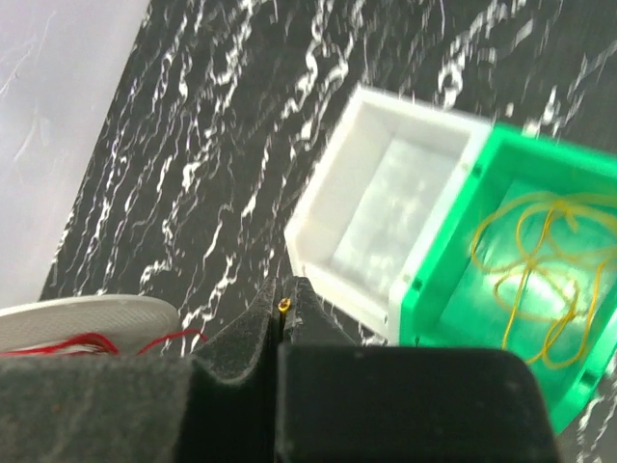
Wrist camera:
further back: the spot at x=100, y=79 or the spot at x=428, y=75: spot at x=100, y=79
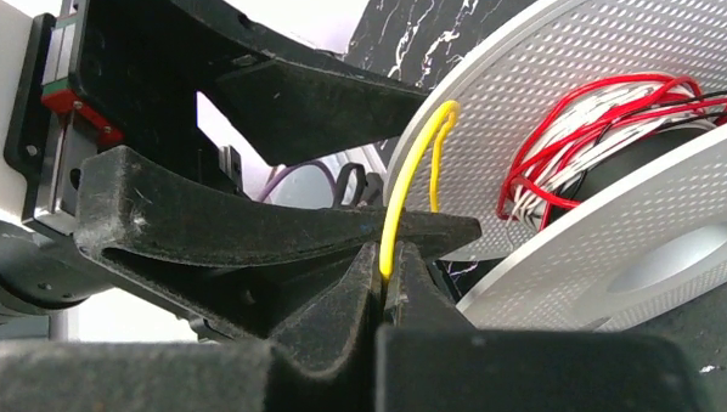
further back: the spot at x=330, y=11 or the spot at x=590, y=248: spot at x=330, y=11
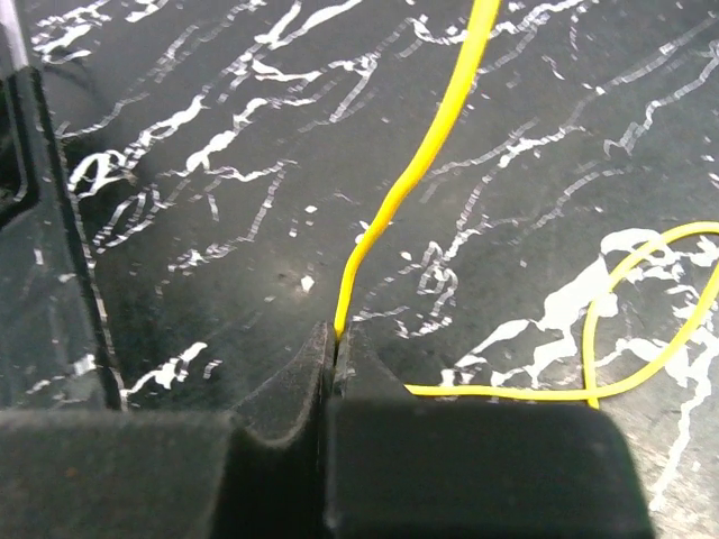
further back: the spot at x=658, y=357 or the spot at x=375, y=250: spot at x=375, y=250
